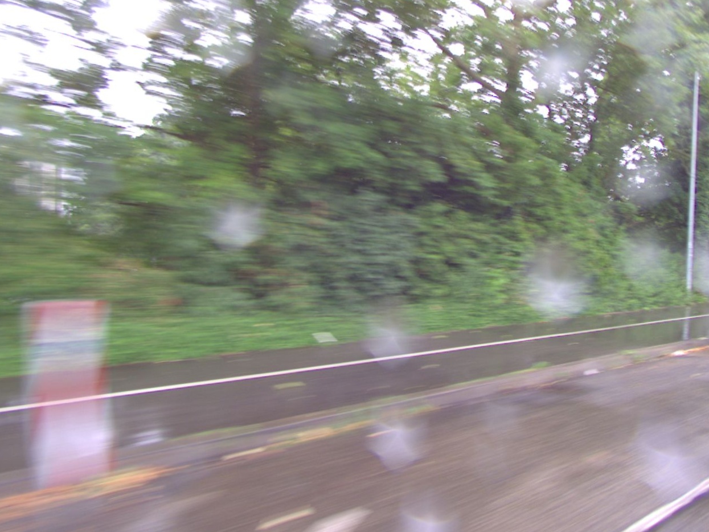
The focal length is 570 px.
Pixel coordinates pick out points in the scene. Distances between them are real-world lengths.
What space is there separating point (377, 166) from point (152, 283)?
15.9ft

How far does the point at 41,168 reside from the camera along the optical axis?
7337 mm

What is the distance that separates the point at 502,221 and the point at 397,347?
6.24m

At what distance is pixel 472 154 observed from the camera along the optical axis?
12.8 meters

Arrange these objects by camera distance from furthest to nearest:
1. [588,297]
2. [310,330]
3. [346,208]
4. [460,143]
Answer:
[588,297] → [460,143] → [346,208] → [310,330]

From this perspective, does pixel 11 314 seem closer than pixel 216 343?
Yes

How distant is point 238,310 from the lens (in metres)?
8.66

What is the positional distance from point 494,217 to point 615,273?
4480mm

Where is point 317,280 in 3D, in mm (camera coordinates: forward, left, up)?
(9781, 635, -240)

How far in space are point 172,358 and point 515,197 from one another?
8.72m

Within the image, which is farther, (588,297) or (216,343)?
(588,297)

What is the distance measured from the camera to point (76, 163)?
26.2 ft

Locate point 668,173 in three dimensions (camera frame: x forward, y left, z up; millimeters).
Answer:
(25198, -14369, 4075)

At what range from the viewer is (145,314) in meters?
8.00

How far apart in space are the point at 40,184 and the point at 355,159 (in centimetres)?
495

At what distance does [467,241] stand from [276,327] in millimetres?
4977

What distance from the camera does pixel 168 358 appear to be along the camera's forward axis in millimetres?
7420

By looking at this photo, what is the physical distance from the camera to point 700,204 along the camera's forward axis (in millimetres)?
21277

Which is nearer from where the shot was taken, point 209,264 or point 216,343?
point 216,343

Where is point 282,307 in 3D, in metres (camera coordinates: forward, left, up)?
(9.90, 1.25, -0.69)

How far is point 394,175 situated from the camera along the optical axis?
35.4 ft

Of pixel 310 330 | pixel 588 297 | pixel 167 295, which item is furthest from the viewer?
pixel 588 297

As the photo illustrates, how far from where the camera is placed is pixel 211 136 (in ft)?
36.8
